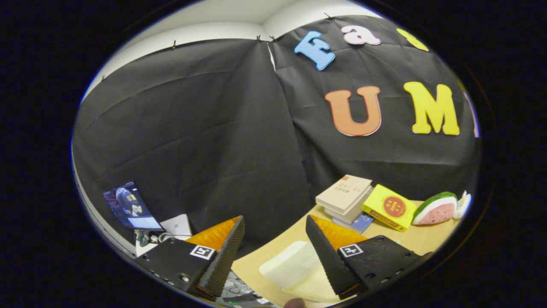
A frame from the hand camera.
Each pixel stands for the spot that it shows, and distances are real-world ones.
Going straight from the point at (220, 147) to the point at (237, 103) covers 31.2 cm.
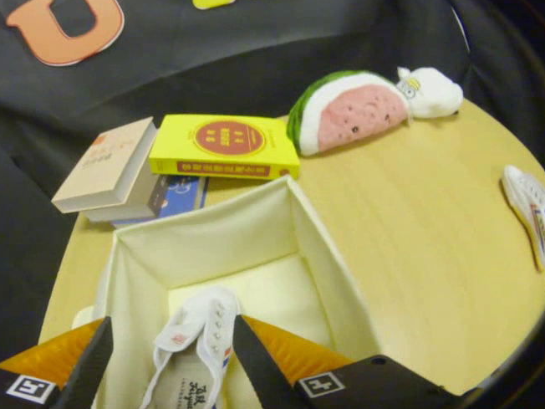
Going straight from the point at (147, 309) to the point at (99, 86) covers 65.5 cm.
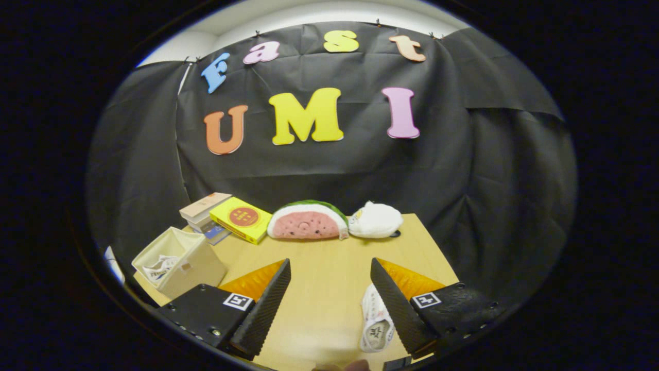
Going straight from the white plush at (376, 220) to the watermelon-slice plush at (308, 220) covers 22.9 cm.
